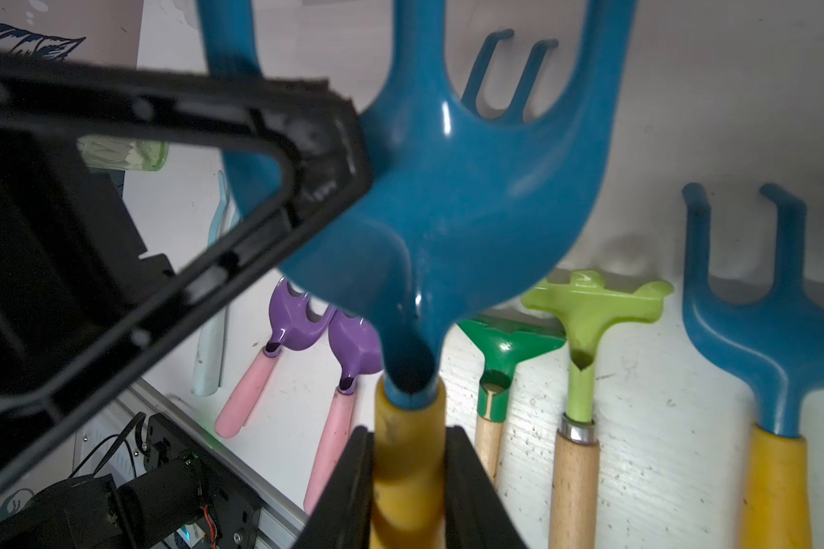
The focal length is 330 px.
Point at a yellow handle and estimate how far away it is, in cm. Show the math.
Pixel: (408, 507)
Edges: (373, 463), (443, 465)
Size in the image = √((443 - 373)² + (465 - 463)²) = 70 px
Physical size ≈ 1.7 cm
Distance from the camera = focal length × physical size / size in the image = 330 × 1.7 / 70 = 8.0 cm
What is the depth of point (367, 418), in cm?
26.9
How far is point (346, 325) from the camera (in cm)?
27.1
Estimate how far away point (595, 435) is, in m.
0.187
